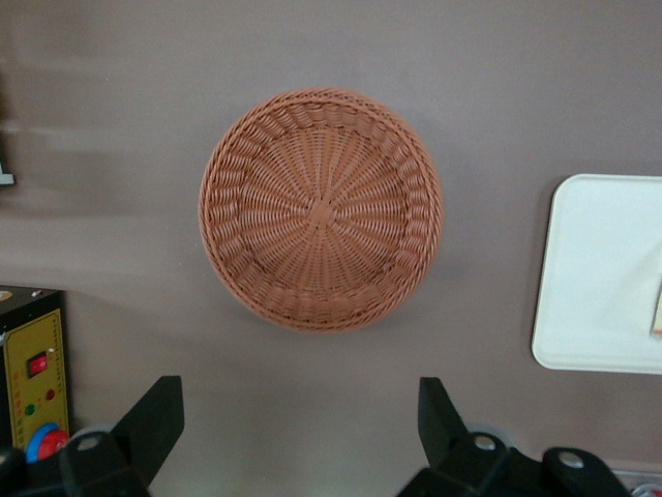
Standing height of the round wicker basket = 6.0 cm
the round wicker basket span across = 29.0 cm
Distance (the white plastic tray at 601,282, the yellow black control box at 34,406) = 76.9 cm
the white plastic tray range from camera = 53.4 cm
